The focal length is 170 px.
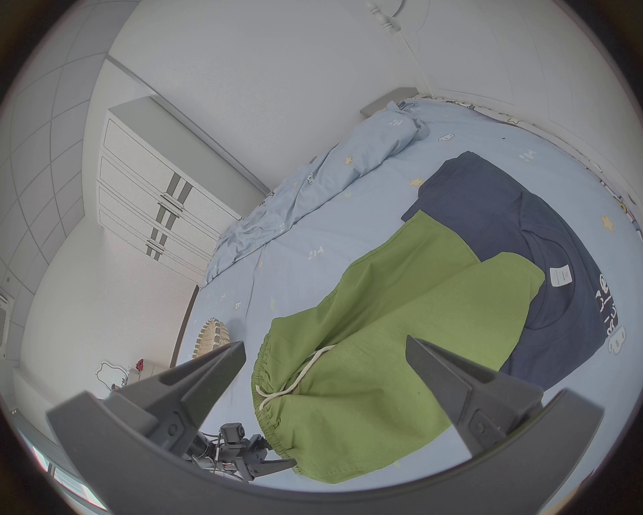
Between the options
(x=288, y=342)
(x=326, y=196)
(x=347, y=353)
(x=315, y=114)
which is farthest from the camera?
(x=315, y=114)

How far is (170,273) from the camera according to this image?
1.872 meters

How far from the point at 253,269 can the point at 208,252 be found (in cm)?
130.1

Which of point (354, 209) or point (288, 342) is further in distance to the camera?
point (354, 209)

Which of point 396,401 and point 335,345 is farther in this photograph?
point 335,345

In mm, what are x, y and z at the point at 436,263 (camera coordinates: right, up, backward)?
(189, -9, -250)

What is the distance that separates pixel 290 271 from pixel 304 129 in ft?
4.355

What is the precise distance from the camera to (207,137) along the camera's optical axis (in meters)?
1.201

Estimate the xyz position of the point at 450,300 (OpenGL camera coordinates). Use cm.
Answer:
(16.8, -5.5, -18.6)

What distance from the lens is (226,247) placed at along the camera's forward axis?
955 millimetres

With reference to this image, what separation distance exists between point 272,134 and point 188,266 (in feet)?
5.783

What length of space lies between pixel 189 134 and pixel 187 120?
5.83 inches

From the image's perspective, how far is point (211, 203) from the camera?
47.69 inches

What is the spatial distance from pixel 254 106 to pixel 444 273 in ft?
5.511

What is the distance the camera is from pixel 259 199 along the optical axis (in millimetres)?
1606

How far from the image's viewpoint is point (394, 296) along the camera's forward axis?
0.279 meters

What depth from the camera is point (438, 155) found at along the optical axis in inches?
14.90

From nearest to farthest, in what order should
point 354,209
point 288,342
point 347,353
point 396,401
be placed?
point 396,401
point 347,353
point 288,342
point 354,209

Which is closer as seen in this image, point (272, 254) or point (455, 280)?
point (455, 280)

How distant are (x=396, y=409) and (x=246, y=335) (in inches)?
18.47

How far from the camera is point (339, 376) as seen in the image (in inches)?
9.63

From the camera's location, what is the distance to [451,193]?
0.293 meters

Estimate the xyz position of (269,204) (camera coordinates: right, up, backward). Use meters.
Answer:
(-0.285, 0.302, -0.929)
